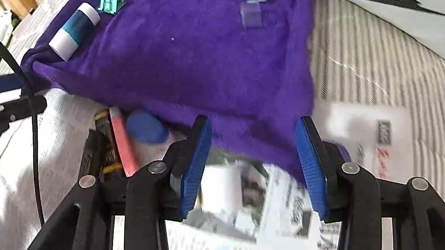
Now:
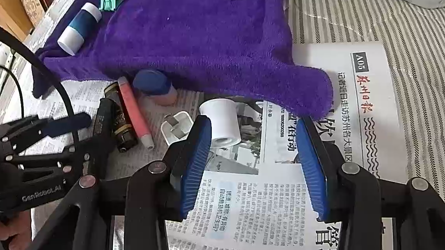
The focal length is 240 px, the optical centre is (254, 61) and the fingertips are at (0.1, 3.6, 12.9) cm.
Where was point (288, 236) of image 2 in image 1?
out of view
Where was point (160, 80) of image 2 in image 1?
[157, 129]
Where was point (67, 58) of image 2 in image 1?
[58, 67]
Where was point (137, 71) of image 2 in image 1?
[131, 108]
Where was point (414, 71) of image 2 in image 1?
[435, 145]
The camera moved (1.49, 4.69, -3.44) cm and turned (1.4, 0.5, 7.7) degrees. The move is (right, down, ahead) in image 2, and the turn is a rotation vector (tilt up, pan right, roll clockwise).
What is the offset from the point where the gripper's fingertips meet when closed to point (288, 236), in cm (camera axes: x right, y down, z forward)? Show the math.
Same point in image 1: out of view, so can't triangulate
Depth by eye ≈ 13.0 cm
Right of the camera ≈ 2.3 cm
Down from the camera ≈ 11.9 cm
Offset = (right, down, depth) - fingertips = (2.3, 11.9, 13.0) - (0.1, 3.6, 12.9) = (2.2, 8.3, 0.1) cm
Between the fingers? no
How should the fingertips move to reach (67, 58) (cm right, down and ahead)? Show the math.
Same point in image 1: (58, 67)
Lens distortion: too large to triangulate
Depth by eye ≈ 22.5 cm
Right of the camera ≈ -22.5 cm
Down from the camera ≈ -0.3 cm
Offset = (right, down, depth) - fingertips = (-22.5, -0.3, 22.5) - (0.1, 3.6, 12.9) = (-22.6, -3.9, 9.6) cm
Between the fingers? no
